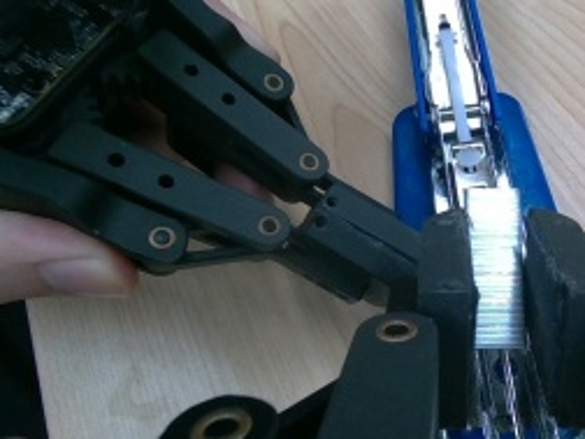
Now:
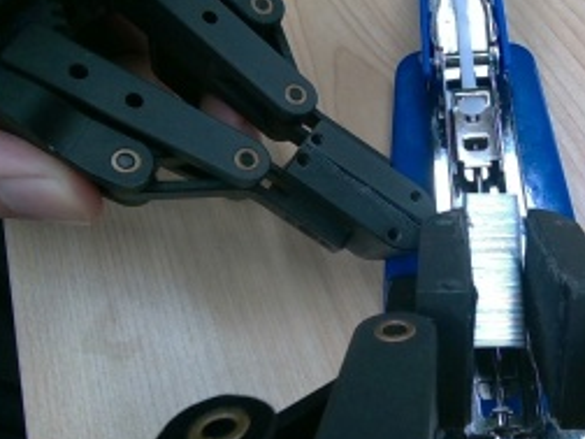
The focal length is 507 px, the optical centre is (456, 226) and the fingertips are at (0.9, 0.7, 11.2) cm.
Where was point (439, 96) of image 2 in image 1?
[437, 148]
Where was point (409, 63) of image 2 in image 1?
[405, 117]
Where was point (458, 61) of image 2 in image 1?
[452, 116]
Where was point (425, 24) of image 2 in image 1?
[420, 83]
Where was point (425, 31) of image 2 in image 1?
[420, 89]
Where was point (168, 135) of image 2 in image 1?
[197, 210]
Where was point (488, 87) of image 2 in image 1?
[482, 138]
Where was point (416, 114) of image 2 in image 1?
[416, 166]
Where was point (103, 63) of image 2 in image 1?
[137, 151]
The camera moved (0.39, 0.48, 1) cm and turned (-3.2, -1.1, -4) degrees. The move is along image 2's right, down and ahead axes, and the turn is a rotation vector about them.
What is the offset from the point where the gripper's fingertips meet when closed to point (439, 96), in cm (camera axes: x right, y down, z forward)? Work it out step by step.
Same point in image 1: (437, 148)
Lens distortion: small
Corrected for the turn = (437, 148) rotated by (3.2, 1.1, 4) degrees = (453, 118)
Shift in y = 118 - 96 = 22 px
Pixels from centre = 118 - 226 = -108 px
Depth = (focal length * move down - pixels from centre * move ahead) / shift = (507 * 0.48 - (-108) * 1) / 22 = (243.36 - (-108)) / 22 = 351.36 / 22 = 16.0 cm
Right of the camera = (x - centre x) * depth / focal length = (439 - 456) * 16.0 / 507 = -0.5 cm
Down from the camera = (y - centre y) * depth / focal length = (96 - 226) * 16.0 / 507 = -4.1 cm
Offset = (right, down, depth) - fingertips = (-0.5, -4.1, 16.0) - (0.9, 0.7, 11.2) = (-1.4, -4.8, 4.8) cm
Would closing now pinch that exact spot? no
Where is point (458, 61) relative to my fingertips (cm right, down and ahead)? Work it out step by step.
Same point in image 1: (452, 116)
Lens distortion: small
Corrected for the turn = (452, 116) rotated by (3.2, 1.1, 4) degrees = (471, 86)
Shift in y = 86 - 61 = 25 px
Pixels from centre = 86 - 226 = -140 px
Depth = (focal length * move down - pixels from centre * move ahead) / shift = (507 * 0.48 - (-140) * 1) / 25 = (243.36 - (-140)) / 25 = 383.36 / 25 = 15.3 cm
Right of the camera = (x - centre x) * depth / focal length = (458 - 456) * 15.3 / 507 = 0.1 cm
Down from the camera = (y - centre y) * depth / focal length = (61 - 226) * 15.3 / 507 = -5.0 cm
Offset = (right, down, depth) - fingertips = (0.1, -5.0, 15.3) - (0.9, 0.7, 11.2) = (-0.8, -5.7, 4.1) cm
Would closing now pinch that exact spot? no
